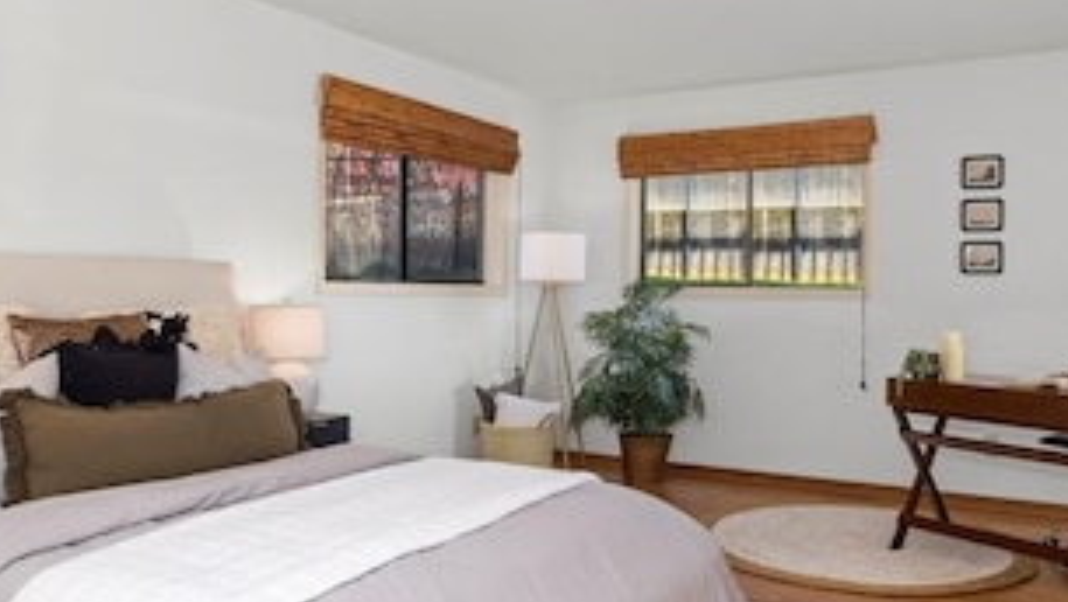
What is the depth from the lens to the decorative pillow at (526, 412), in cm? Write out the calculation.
Opposite edges: (494, 404), (560, 412)
Physical size across the line of sight ≈ 37.6 cm
Size in the image = √((560 − 494)² + (412 − 404)²) = 66 px
Focal length ≈ 960 px
Distance = focal length × physical size / size in the image = 960 × 37.6 / 66 = 546.9 cm
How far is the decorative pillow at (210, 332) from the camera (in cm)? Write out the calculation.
Opposite edges: (186, 336), (244, 336)
Physical size across the line of sight ≈ 22.3 cm
Size in the image = 244 − 186 = 58 px
Distance = focal length × physical size / size in the image = 960 × 22.3 / 58 = 369.1 cm
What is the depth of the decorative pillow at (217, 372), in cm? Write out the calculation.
Opposite edges: (177, 370), (270, 375)
Physical size across the line of sight ≈ 29.7 cm
Size in the image = √((270 − 177)² + (375 − 370)²) = 93 px
Distance = focal length × physical size / size in the image = 960 × 29.7 / 93 = 306.6 cm
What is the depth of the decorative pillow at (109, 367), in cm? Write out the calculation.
Opposite edges: (57, 367), (179, 367)
Physical size across the line of sight ≈ 36.0 cm
Size in the image = 179 − 57 = 122 px
Distance = focal length × physical size / size in the image = 960 × 36.0 / 122 = 283.3 cm
